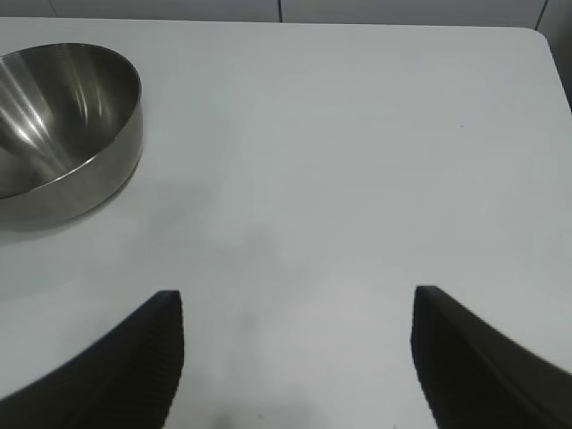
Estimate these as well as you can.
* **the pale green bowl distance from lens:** pale green bowl not found
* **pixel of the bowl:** (63, 126)
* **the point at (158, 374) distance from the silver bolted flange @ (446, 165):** not visible
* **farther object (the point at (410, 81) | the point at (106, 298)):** the point at (410, 81)
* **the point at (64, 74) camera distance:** 41 cm
